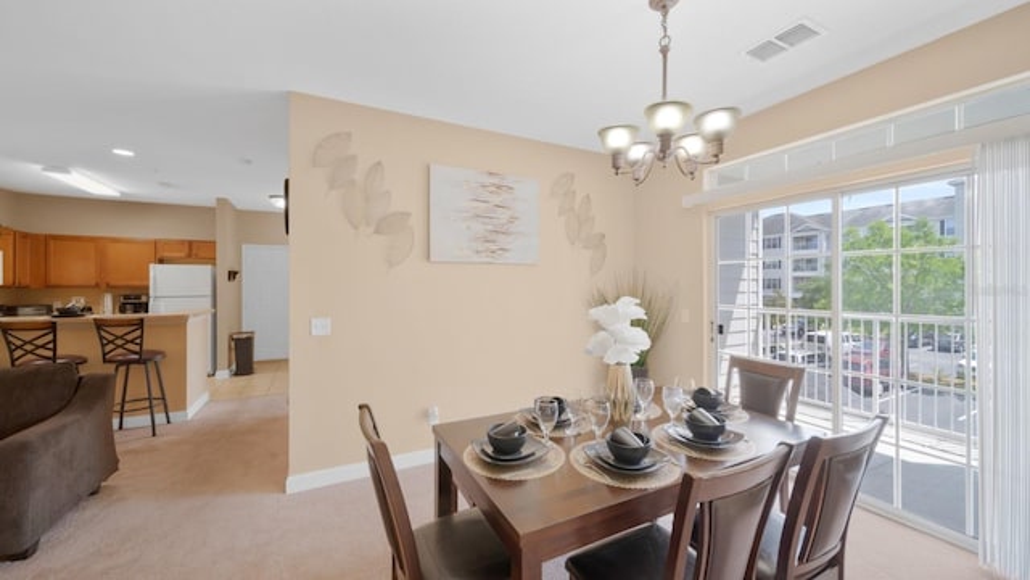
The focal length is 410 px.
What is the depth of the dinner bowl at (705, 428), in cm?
161.3
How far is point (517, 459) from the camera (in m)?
1.498
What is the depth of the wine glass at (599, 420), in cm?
193.4
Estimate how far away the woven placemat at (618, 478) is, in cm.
137.1
